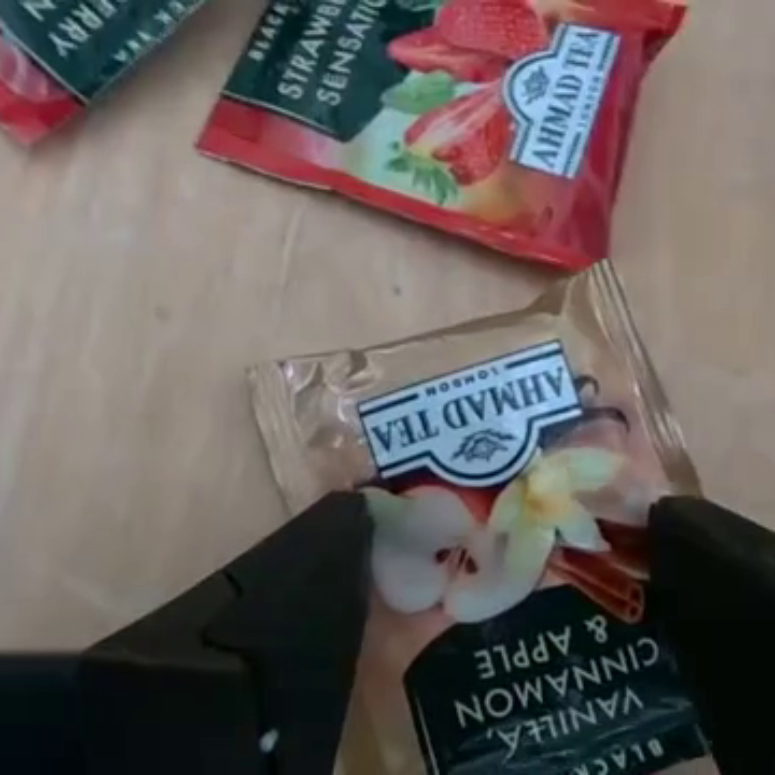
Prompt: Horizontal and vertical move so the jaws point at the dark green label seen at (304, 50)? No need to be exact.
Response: Go 1 inch to the left and 3 inches up.

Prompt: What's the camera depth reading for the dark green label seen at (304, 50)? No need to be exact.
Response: 4 inches from the camera.

